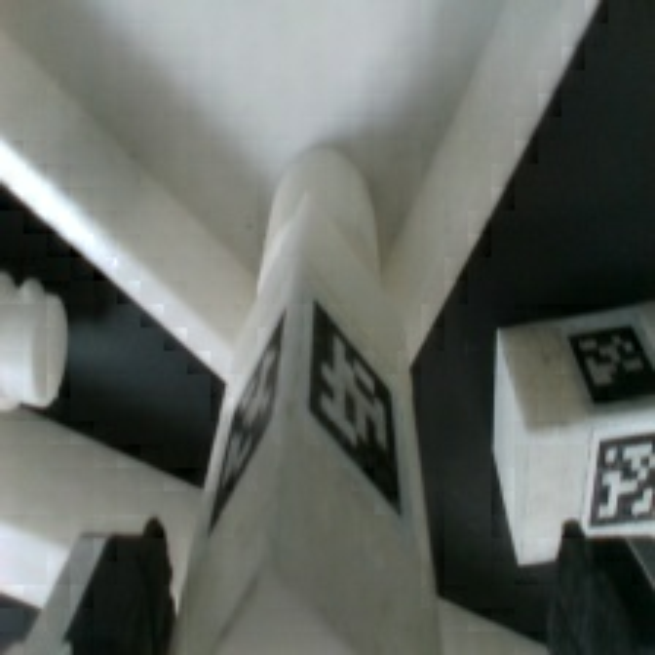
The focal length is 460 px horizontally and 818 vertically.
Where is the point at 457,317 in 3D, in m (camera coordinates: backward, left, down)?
(-0.158, -0.043, -0.001)

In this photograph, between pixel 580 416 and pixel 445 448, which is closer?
pixel 580 416

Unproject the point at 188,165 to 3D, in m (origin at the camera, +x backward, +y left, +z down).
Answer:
(-0.143, 0.044, -0.027)

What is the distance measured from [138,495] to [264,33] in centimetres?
10.8

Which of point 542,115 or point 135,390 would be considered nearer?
point 542,115

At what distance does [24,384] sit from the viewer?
0.141 meters

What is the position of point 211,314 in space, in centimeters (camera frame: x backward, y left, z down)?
(-14.6, 3.8, -0.1)

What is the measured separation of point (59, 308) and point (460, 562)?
16.0 cm

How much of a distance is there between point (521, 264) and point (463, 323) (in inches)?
0.84

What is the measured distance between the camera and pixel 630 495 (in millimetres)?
143

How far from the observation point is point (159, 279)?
5.57 inches

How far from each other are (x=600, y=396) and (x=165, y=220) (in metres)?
0.136

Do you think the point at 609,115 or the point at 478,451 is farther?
the point at 478,451

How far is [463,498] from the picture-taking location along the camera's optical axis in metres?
0.183

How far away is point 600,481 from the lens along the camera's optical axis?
0.465 ft

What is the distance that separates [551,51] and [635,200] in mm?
47

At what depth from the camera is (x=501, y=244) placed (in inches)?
5.88

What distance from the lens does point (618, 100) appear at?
136 millimetres

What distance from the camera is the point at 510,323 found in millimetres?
158

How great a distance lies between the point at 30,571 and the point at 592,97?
0.201 metres

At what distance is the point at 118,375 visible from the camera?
0.543 feet
